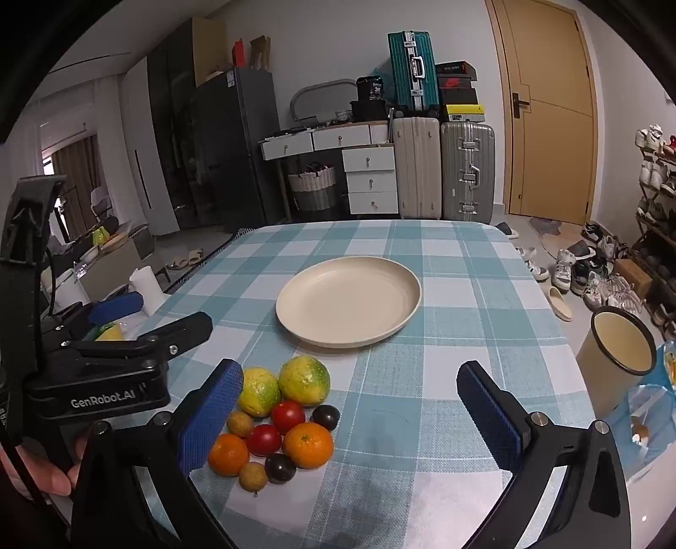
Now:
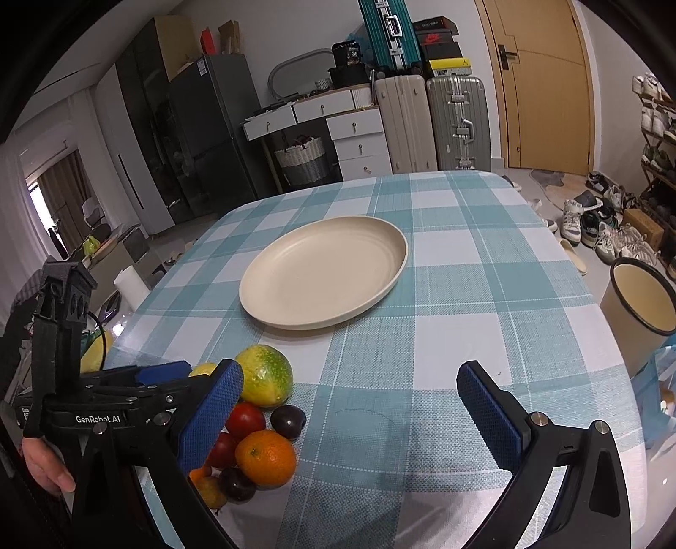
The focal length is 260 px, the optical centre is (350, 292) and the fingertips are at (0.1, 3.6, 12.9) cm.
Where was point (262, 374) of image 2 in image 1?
[312, 378]
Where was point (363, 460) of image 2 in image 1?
[384, 448]
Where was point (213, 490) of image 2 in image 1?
[258, 472]
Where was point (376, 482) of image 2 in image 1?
[395, 465]
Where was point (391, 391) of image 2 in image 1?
[406, 399]
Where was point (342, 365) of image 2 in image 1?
[366, 378]
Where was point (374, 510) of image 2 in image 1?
[393, 486]
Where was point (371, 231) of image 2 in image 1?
[390, 273]
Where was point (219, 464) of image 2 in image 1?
[262, 451]
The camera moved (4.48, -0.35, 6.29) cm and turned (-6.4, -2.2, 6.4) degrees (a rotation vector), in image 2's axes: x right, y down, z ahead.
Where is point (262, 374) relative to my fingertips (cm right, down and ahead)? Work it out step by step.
Same point in image 1: (312, 378)
Lens distortion: small
Corrected for the turn = (312, 378) rotated by (6.4, 2.2, -6.4) degrees = (331, 350)
Disparity in x = 331 - 262 = 69 px
Pixels from centre = 331 - 350 = -19 px
Depth = (focal length × move right - pixels from centre × move ahead) / disparity = (260 × 4.48 - (-19) × 6.29) / 69 = (1164.8 - (-119.51)) / 69 = 1284.31 / 69 = 18.6 cm
Right of the camera ≈ -6.8 cm
Down from the camera ≈ 6.4 cm
Offset = (right, down, depth) - fingertips = (-6.8, 6.4, 18.6) - (0.1, 3.6, 12.9) = (-6.9, 2.8, 5.7) cm
Between the fingers? no
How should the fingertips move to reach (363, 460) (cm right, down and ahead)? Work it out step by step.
Same point in image 1: (384, 448)
Lens distortion: noticeable, but triangulation still works here
Corrected for the turn = (384, 448) rotated by (6.4, 2.2, -6.4) degrees = (407, 407)
Disparity in y = 407 - 460 = -53 px
Pixels from centre = 407 - 292 = 115 px
Depth = (focal length × move down - pixels from centre × move ahead) / disparity = (260 × (-0.35) - 115 × 6.29) / (-53) = (-91 - 723.35) / (-53) = -814.35 / (-53) = 15.4 cm
Right of the camera ≈ 0.9 cm
Down from the camera ≈ 11.7 cm
Offset = (right, down, depth) - fingertips = (0.9, 11.7, 15.4) - (0.1, 3.6, 12.9) = (0.8, 8.1, 2.5) cm
Between the fingers? no
